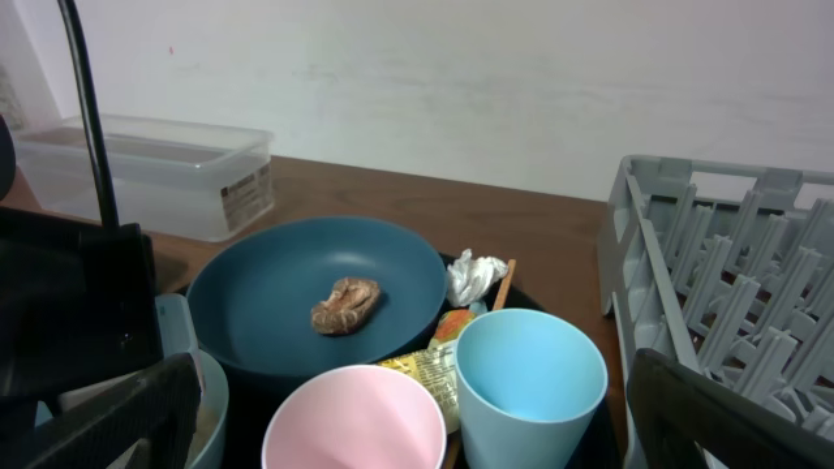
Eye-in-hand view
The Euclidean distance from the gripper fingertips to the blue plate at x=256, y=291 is 32 cm.
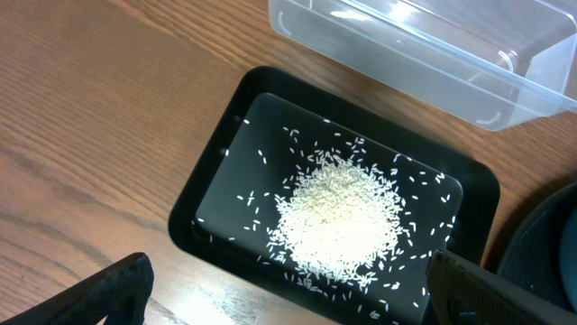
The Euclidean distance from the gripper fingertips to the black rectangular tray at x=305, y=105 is 24 cm.
